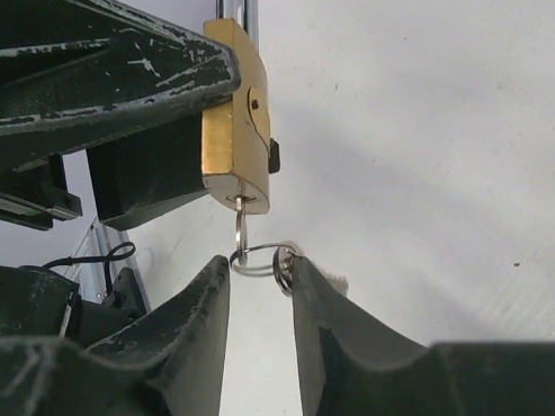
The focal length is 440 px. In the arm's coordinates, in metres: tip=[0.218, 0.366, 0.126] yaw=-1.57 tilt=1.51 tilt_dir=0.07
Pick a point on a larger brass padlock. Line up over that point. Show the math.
Larger brass padlock: pixel (236, 126)
Going straight down, the gripper lands at: (260, 266)
Offset right in the picture ~ 0.033 m (measured parallel to the ground, though from here the point appears left of the landing spot)
Offset up in the picture ~ 0.016 m
Picture right, in the arm's axes = (cos(yaw), sin(yaw)) = (cos(-1.57), sin(-1.57)) = (0.001, -1.000)
Picture up, in the arm's axes = (-sin(yaw), cos(yaw)) = (1.000, 0.001)
Move = offset right * picture right + offset up * picture up = 0.033 * (0.001, -1.000) + 0.016 * (1.000, 0.001) = (0.016, -0.033) m
Goal = tip + move = (0.218, 0.366) + (0.016, -0.033) = (0.234, 0.333) m
Length of the move = sqrt(0.016**2 + (-0.033)**2) = 0.037 m
Lined up before moving (within 0.02 m)? 0.037 >= 0.02, so no
